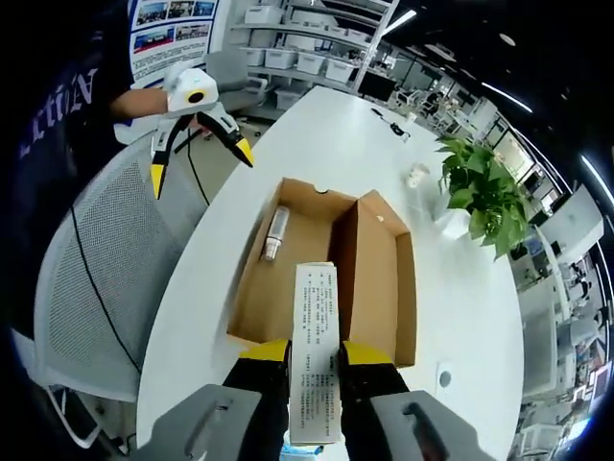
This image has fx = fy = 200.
Which is at a greater distance from the camera, point (195, 225) or point (406, 92)?
Options: point (195, 225) | point (406, 92)

point (406, 92)

Depth to point (304, 115), please.
Options: 40.1 centimeters | 138.2 centimeters | 74.4 centimeters

74.4 centimeters

What's the 3D distance point (473, 192) to point (213, 173)?
Options: 175.5 centimeters | 285.4 centimeters | 464.2 centimeters | 107.9 centimeters

175.5 centimeters

How far from point (195, 225) is point (342, 199)?
Options: 31.7 centimeters | 21.6 centimeters | 14.7 centimeters | 10.0 centimeters

31.7 centimeters

depth check: point (213, 173) vs point (342, 199), which is farther
Options: point (342, 199) | point (213, 173)

point (213, 173)

